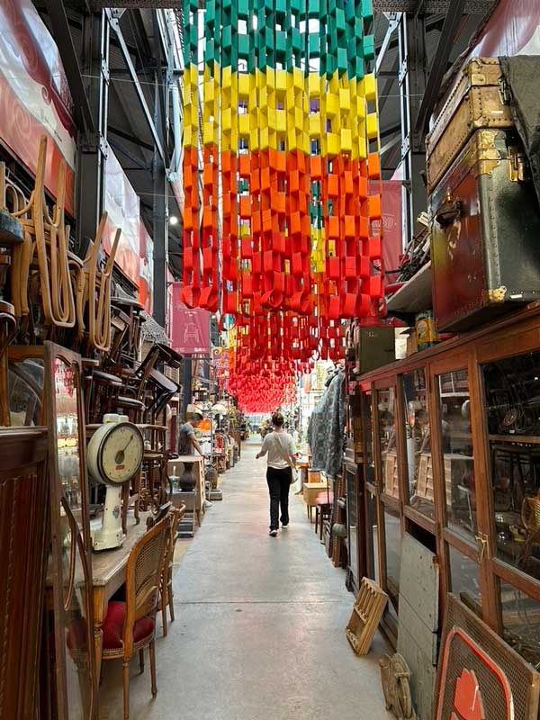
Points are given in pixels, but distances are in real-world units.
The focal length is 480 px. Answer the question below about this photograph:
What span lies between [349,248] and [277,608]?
343cm

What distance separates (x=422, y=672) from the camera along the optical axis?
261 centimetres

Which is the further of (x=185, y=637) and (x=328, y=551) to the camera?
(x=328, y=551)

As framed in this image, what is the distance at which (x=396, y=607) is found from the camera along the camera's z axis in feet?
12.0

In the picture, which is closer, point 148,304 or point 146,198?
point 148,304

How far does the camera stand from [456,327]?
2201 mm

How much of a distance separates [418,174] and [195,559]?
5395mm

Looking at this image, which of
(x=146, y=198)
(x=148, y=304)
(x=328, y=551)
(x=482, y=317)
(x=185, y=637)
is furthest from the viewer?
(x=146, y=198)

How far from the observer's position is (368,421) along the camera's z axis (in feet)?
14.9

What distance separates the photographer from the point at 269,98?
2.78m

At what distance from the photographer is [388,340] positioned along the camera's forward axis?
4.34m

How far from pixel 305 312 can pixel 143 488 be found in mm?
3260

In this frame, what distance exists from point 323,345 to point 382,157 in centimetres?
916

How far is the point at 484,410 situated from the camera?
219cm

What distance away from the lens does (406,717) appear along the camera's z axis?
268 centimetres

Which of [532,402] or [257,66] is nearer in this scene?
[532,402]

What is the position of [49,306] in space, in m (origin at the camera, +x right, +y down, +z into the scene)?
(-1.21, -0.29, 2.60)

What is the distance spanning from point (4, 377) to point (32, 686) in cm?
130

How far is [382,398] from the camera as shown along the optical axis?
4004 mm

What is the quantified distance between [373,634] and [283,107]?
12.5 feet

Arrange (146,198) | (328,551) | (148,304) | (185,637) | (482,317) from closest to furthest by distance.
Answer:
(482,317) → (185,637) → (328,551) → (148,304) → (146,198)

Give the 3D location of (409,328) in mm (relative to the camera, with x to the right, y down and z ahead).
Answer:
(1118, -255, 3797)

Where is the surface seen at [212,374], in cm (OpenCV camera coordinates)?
(-287, 75, 2386)
